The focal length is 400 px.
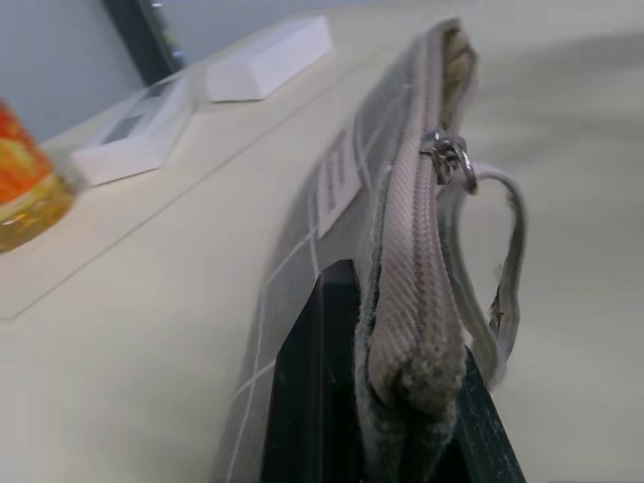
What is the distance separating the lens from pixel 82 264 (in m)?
0.258

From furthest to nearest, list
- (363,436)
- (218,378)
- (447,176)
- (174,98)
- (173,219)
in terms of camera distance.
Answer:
(174,98), (173,219), (218,378), (447,176), (363,436)

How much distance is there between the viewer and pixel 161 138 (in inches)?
14.16

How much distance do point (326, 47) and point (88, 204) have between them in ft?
1.104

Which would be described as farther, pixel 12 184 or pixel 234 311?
pixel 12 184

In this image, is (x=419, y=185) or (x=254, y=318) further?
(x=254, y=318)

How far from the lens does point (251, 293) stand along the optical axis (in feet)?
0.596

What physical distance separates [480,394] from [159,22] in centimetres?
100.1

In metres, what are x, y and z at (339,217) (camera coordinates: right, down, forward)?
(0.006, -0.008, 0.128)

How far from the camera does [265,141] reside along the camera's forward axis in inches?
12.96

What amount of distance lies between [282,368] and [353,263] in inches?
1.21

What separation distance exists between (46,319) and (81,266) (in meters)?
0.046

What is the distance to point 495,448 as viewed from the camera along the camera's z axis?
5.6 cm

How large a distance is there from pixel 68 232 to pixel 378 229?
308mm

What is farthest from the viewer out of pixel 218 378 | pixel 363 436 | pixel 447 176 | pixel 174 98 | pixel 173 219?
pixel 174 98

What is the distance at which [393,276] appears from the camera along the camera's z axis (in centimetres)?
6.3

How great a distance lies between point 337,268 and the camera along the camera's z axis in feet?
0.275

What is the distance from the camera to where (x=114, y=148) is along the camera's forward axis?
0.339 meters

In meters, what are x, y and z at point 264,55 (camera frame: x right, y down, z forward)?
(-0.060, -0.196, 0.414)

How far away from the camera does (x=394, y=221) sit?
0.069 metres

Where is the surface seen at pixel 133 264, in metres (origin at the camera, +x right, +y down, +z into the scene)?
(-0.115, 0.013, 0.240)

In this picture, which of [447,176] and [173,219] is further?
[173,219]

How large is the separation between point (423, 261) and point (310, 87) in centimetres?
38.2
